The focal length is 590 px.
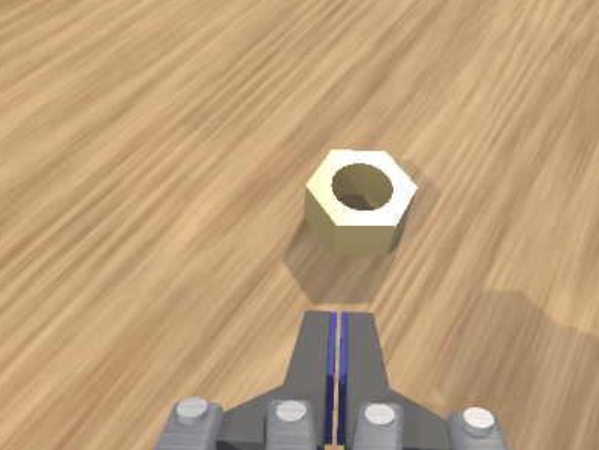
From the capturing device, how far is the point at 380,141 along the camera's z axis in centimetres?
27.6

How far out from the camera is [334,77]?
30.1 cm

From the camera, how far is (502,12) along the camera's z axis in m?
0.345

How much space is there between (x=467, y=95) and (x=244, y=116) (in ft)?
0.377

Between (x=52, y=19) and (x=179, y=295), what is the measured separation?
18.4cm

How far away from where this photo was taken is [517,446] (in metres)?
0.195

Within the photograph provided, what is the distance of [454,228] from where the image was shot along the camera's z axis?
0.247 m

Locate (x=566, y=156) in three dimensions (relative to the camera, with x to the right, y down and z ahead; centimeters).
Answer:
(12.9, -3.3, 27.6)

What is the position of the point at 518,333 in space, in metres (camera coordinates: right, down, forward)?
(0.083, 0.041, 0.219)

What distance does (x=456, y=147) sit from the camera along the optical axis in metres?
0.276

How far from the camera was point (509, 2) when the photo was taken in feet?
1.156

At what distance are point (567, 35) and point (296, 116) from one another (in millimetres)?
178

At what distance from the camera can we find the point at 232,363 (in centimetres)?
20.9
